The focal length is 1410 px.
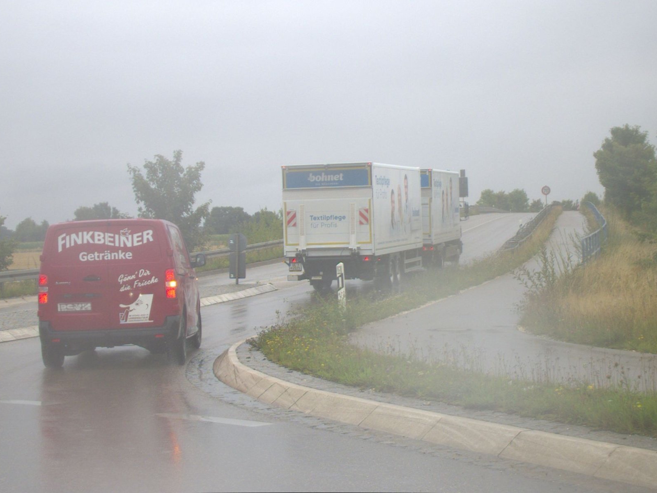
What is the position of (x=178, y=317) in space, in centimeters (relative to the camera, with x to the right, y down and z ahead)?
(-186, 87, 1747)

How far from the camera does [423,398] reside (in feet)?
38.3

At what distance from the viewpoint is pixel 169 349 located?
17.7 m

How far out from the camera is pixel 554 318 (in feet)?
65.0

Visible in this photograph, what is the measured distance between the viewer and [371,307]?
21558mm

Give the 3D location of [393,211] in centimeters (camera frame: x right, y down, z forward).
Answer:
(181, -96, 3898)

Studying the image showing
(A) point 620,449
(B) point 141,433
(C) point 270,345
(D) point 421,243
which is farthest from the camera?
(D) point 421,243

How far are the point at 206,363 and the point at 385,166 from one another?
66.7ft

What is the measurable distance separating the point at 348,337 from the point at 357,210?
62.6ft

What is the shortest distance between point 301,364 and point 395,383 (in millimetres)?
3046

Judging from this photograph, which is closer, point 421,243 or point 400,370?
point 400,370

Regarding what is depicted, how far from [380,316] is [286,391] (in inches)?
333

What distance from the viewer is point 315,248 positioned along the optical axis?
3798cm

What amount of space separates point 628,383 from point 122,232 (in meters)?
8.87

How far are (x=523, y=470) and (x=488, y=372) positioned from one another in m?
3.45

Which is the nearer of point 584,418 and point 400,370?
point 584,418

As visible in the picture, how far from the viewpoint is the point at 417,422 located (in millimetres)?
10834

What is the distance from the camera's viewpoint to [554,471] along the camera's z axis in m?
9.05

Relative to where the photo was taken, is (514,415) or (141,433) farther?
(141,433)

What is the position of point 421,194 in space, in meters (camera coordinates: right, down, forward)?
(2.86, -1.58, 43.11)

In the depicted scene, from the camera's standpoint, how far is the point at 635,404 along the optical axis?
9491 millimetres

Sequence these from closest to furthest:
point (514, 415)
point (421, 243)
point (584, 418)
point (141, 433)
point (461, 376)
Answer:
point (584, 418), point (514, 415), point (461, 376), point (141, 433), point (421, 243)

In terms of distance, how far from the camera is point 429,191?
145 ft
